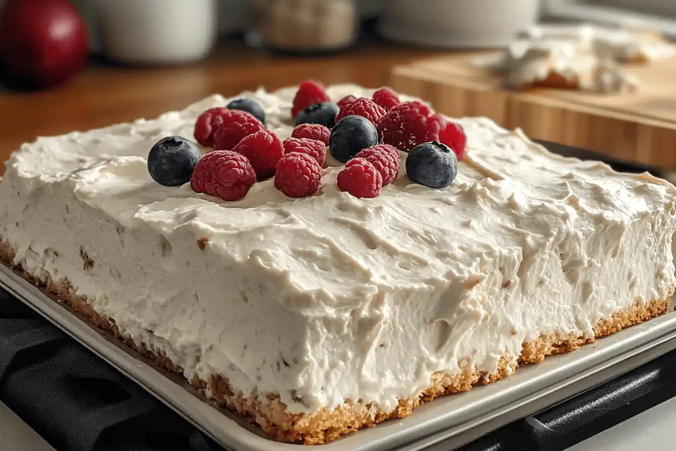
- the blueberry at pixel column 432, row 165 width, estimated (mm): 16
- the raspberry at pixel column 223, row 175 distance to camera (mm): 451
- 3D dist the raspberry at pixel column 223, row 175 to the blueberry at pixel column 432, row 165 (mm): 67
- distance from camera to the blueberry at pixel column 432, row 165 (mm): 462
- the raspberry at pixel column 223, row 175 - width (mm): 19
